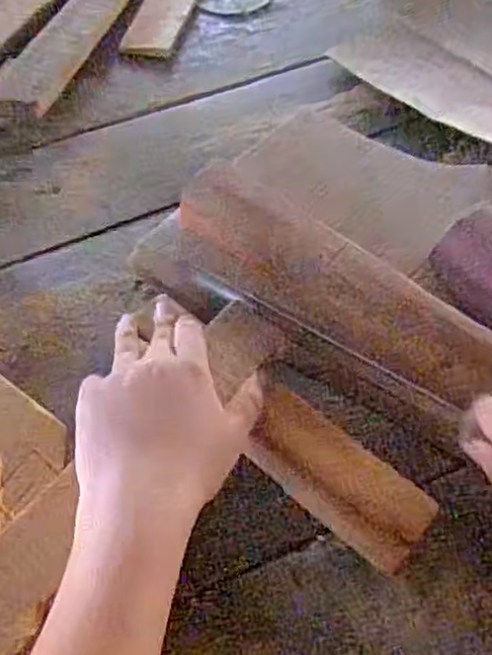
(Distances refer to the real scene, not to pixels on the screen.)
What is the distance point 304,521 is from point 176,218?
242mm

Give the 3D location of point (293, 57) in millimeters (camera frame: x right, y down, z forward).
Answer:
(50, -283, 690)

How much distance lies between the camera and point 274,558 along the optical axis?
383mm

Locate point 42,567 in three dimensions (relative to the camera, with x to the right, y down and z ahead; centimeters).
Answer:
(-9.4, 11.1, 29.5)

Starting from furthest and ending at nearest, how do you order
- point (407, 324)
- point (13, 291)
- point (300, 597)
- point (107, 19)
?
point (107, 19)
point (13, 291)
point (407, 324)
point (300, 597)

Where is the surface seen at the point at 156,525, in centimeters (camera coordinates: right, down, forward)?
(-4.0, 8.9, 28.9)

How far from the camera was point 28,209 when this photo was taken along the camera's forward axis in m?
0.54

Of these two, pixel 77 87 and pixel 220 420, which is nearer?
pixel 220 420

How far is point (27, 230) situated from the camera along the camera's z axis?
20.75 inches

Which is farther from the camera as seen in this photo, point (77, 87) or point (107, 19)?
point (107, 19)

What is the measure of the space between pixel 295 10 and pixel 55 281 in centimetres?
46.0

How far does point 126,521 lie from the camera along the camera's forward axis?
11.28 inches

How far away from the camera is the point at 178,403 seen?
12.89 inches

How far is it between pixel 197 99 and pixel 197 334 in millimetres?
352

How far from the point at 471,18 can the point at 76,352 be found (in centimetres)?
59.8

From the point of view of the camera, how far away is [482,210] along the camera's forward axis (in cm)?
49.1

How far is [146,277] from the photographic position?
483 millimetres

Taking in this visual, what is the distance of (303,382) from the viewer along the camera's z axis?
0.41 meters

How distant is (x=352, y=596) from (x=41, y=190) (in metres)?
0.40

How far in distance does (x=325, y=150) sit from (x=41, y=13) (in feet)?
1.25

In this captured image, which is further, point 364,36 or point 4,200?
point 364,36

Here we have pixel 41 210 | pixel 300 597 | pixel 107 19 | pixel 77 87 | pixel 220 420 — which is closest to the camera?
pixel 220 420

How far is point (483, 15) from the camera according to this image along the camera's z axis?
74.8 centimetres
